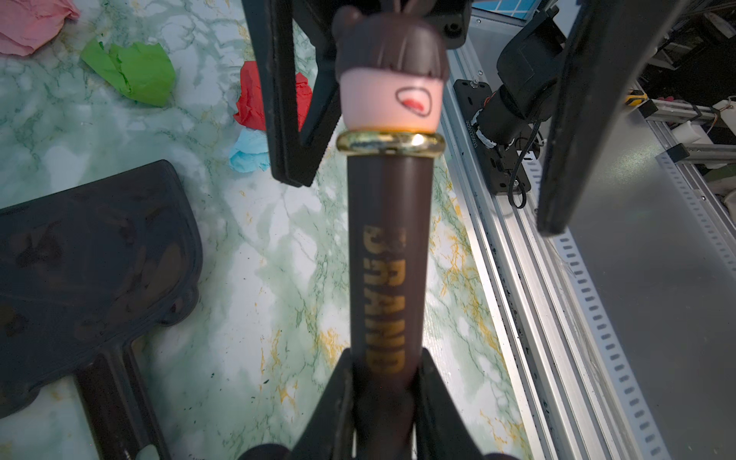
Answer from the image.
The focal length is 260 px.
range delta the point at (656, 280) minus the point at (657, 360) ... 58 millimeters
estimated 3D distance, the point at (81, 116) to the point at (657, 360) ... 702 millimeters
lens-to-point at (107, 117) distance ... 256 millimeters
the point at (81, 116) observed depth ... 249 millimeters
straight-line distance the point at (611, 342) to the point at (107, 117) ... 612 millimeters
the point at (235, 441) z-depth ... 193 millimeters
farther of the point at (79, 283) and the point at (611, 342) ... the point at (611, 342)
